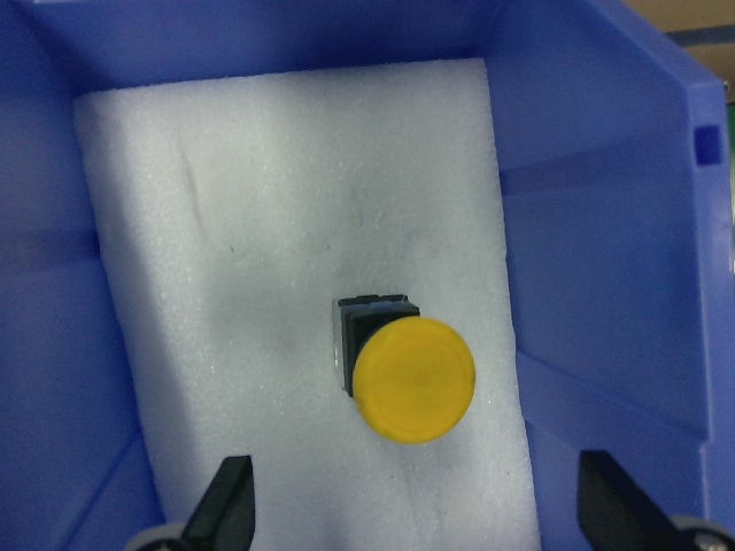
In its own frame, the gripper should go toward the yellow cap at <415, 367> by 1 mm to the right and 31 mm up.
